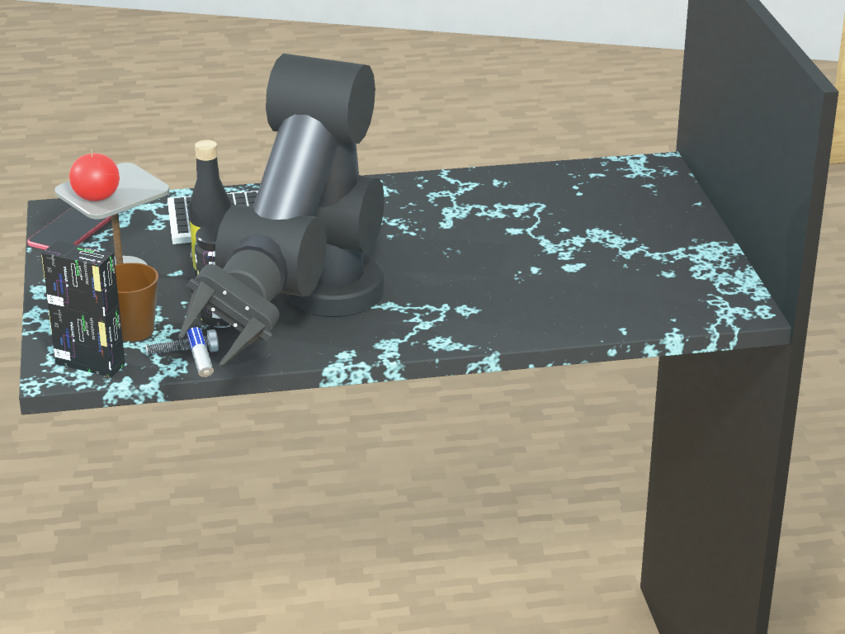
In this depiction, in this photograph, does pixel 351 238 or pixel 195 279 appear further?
pixel 351 238

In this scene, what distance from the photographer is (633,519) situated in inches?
145.25

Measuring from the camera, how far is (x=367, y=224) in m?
2.511

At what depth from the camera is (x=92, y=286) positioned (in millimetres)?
2351

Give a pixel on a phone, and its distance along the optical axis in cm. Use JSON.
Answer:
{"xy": [67, 229], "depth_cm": 275.4}

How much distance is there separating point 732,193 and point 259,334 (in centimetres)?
85.6

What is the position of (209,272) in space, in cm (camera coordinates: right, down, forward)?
(-26.7, -5.6, 225.3)

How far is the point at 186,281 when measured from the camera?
263.8cm

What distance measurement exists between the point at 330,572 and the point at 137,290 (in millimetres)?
1241

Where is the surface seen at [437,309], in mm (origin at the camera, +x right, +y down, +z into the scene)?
(22, -10, 2569)

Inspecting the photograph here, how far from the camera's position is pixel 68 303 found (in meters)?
2.382

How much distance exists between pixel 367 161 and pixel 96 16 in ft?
4.656

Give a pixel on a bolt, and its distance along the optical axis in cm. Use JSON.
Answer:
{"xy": [183, 344], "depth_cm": 245.7}

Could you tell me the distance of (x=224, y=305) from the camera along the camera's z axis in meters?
2.250

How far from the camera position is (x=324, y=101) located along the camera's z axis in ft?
7.740

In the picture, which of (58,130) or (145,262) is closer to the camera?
(145,262)

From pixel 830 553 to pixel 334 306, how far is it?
1.495m

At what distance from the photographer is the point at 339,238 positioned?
8.194 feet

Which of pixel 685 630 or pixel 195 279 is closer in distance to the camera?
pixel 195 279
